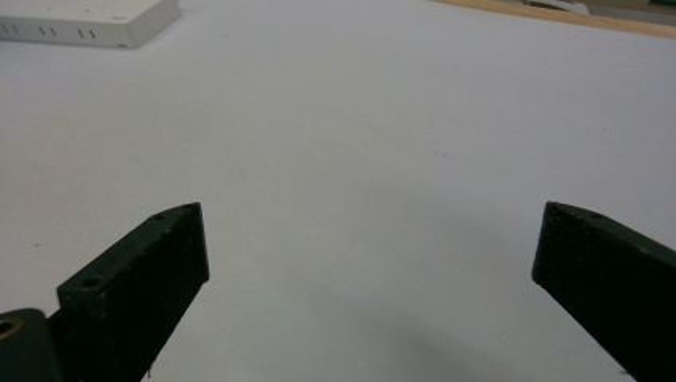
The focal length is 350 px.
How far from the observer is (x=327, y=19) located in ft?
1.155

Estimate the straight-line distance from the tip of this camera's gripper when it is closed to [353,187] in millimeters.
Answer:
79

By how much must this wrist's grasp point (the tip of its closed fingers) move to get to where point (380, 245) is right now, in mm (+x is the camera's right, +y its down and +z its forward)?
(11, 20, 52)

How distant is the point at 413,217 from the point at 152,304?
0.132 m

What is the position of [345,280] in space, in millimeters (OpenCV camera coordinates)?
(3, 40, 153)

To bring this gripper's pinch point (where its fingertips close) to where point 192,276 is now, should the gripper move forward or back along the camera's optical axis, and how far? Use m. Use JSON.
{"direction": "back", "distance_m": 0.029}

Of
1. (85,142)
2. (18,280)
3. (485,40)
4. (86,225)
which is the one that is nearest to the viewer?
(18,280)

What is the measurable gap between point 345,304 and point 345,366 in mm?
24

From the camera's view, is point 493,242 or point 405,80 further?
point 405,80

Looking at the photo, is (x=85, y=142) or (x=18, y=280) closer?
(x=18, y=280)

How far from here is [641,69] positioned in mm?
261

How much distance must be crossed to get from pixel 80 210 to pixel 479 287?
0.678 ft

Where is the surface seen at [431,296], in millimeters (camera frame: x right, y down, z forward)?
(40, 45, 146)

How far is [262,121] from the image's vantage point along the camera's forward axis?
23.6 centimetres

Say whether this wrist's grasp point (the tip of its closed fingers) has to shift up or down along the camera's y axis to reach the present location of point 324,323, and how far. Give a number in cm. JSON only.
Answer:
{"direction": "down", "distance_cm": 4.7}

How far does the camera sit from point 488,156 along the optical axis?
8.02 inches

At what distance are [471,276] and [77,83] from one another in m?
0.330

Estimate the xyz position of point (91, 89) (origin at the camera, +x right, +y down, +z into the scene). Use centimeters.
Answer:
(-19.7, -8.1, 27.5)

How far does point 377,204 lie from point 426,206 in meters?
0.026

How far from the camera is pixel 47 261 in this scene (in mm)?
165

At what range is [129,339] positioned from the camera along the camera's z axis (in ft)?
0.199

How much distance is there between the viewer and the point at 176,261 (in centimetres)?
7.6

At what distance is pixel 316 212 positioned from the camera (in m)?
0.180

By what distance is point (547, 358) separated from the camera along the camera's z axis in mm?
127

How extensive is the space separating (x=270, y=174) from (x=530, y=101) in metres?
0.185

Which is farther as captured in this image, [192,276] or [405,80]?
[405,80]

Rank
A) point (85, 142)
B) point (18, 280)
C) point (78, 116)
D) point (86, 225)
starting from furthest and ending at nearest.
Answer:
point (78, 116), point (85, 142), point (86, 225), point (18, 280)
